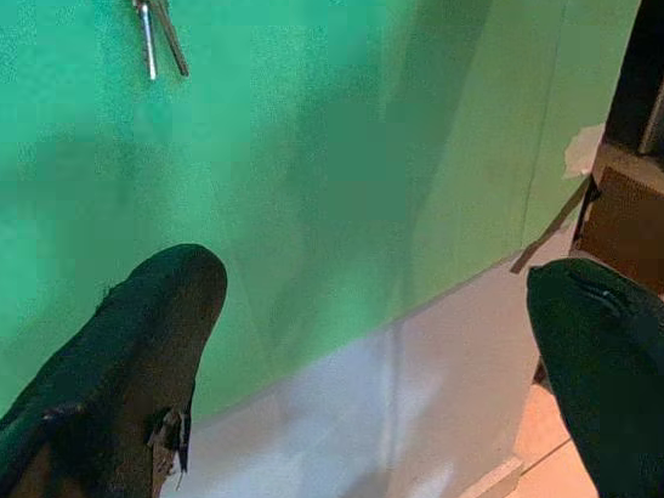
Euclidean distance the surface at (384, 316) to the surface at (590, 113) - 230 mm
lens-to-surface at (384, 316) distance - 372 mm
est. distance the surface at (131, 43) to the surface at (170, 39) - 15 mm
